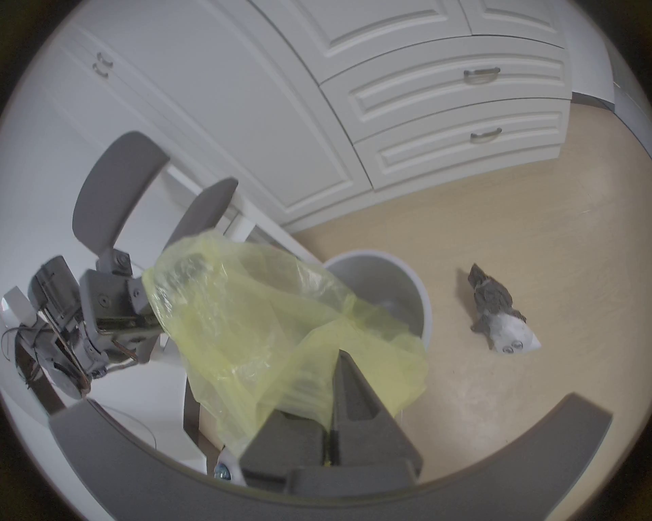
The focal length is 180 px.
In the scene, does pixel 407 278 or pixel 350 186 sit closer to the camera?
pixel 407 278

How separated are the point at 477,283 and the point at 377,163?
1.400 ft

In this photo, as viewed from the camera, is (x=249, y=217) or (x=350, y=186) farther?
(x=350, y=186)

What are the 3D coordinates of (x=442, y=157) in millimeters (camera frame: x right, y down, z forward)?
(361, -319, 435)

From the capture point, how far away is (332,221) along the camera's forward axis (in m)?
0.74

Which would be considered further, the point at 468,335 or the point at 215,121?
the point at 215,121

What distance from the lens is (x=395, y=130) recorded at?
390 mm

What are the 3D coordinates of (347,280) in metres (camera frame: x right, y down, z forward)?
(0.043, 0.038, 0.352)

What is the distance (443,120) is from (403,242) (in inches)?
14.68

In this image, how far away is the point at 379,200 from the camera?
0.63m

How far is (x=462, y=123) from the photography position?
32.8cm

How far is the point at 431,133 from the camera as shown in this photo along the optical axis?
0.38 m

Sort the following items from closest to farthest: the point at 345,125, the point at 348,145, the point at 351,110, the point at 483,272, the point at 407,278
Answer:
1. the point at 407,278
2. the point at 483,272
3. the point at 351,110
4. the point at 345,125
5. the point at 348,145

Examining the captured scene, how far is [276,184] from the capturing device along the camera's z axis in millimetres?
579

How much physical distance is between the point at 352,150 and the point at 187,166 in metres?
0.57

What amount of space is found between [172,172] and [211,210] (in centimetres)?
40.6

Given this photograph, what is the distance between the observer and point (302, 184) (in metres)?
0.58

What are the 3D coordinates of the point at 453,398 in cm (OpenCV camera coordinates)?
(28.0, 30.3, 27.1)

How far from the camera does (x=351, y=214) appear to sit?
2.277 feet

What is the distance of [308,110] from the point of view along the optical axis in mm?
363

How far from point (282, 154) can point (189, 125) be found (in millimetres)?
313

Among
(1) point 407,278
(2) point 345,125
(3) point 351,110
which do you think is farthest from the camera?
(2) point 345,125

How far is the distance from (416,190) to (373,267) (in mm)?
443
